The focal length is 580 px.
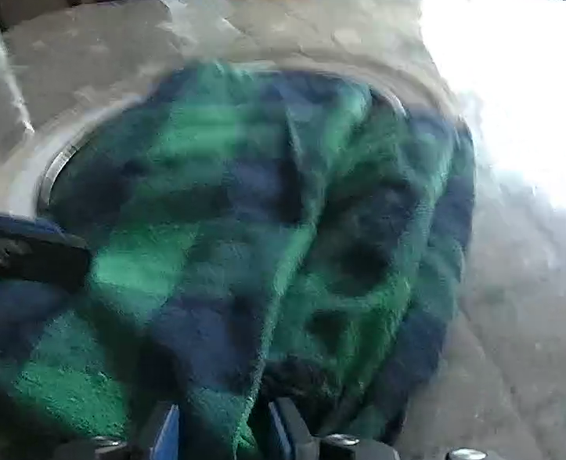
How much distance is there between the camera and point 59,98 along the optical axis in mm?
498

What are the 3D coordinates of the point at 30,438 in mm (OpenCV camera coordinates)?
(-81, 67, 167)

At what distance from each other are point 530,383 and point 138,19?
2.100 ft

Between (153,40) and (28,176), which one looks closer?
(28,176)

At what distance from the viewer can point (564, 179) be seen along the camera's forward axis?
27.9 centimetres

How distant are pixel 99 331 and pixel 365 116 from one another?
0.551ft

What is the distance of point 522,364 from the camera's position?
0.637ft

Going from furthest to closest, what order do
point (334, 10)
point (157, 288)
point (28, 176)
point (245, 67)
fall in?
point (334, 10)
point (245, 67)
point (28, 176)
point (157, 288)

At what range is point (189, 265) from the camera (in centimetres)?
21.3

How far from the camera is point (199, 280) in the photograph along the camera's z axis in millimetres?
205

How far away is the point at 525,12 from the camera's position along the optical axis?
0.50 meters

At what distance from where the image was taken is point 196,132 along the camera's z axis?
27.6cm

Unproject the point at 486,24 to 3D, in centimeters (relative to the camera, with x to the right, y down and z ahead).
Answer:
(18.7, -18.7, 48.4)

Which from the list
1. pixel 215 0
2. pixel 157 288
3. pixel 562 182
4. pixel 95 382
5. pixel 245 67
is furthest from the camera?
pixel 215 0

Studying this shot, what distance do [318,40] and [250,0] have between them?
0.20 m

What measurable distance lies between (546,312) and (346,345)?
0.301ft

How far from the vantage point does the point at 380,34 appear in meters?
0.49

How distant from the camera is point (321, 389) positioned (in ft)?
0.56

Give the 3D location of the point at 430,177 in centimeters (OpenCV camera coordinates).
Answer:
(6.1, -2.2, 23.4)

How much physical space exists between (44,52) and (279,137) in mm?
525

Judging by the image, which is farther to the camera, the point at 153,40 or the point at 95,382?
the point at 153,40

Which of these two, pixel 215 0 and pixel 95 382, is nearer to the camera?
pixel 95 382

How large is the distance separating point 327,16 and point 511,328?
1.408 ft
